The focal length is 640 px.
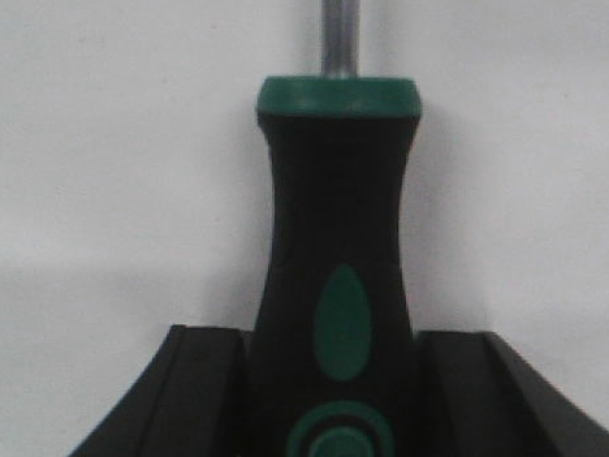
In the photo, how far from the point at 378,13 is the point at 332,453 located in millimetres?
74

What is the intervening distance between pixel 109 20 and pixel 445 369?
85 millimetres

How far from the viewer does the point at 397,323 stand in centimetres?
9.9

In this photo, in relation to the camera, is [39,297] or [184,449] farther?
[39,297]

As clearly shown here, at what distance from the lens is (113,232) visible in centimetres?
13.3

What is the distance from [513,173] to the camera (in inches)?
4.68

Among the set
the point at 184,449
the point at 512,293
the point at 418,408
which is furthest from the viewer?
the point at 512,293

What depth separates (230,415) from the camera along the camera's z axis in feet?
0.311

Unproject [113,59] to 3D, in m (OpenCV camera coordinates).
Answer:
(-0.036, -0.032, 0.122)

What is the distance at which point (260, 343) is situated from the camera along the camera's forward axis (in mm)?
99

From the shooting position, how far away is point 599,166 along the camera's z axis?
4.59 inches

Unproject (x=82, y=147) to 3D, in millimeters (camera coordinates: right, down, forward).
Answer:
(-43, -16, 128)

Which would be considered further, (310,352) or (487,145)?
(487,145)

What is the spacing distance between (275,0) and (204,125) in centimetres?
2.7

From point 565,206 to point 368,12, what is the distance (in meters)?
0.052

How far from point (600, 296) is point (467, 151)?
0.039m

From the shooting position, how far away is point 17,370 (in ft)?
0.481

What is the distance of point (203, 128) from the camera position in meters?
0.124

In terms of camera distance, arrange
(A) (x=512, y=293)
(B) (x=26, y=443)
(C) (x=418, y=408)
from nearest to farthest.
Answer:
(C) (x=418, y=408) < (A) (x=512, y=293) < (B) (x=26, y=443)

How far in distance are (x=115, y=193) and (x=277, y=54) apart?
43 millimetres

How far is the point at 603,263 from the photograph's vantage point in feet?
0.402

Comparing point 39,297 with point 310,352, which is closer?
point 310,352

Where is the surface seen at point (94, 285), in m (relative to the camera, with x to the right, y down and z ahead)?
(-0.044, 0.012, 0.137)
